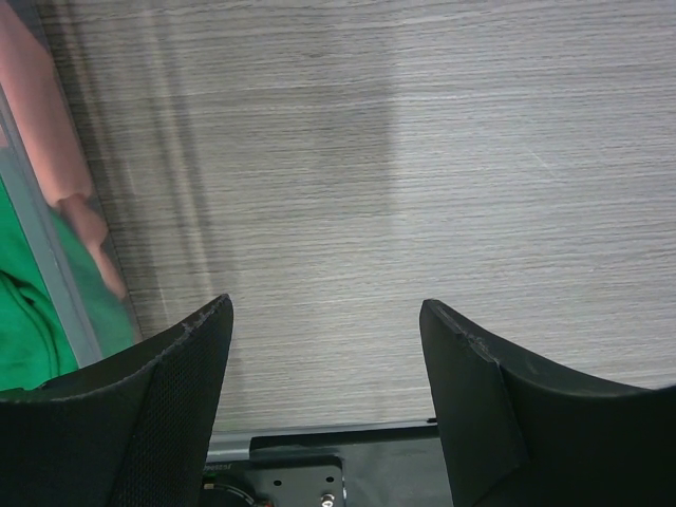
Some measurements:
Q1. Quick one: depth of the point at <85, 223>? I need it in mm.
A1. 198

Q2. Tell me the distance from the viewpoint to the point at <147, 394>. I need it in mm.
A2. 79

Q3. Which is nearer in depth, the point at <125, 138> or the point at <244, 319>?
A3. point at <125, 138>

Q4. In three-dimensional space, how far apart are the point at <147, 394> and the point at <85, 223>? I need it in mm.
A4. 152

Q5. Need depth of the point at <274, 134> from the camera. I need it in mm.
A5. 223

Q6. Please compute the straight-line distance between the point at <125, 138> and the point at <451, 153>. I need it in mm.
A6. 178

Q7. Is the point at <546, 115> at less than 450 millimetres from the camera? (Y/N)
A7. Y

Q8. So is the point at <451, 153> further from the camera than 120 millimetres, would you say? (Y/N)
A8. Y

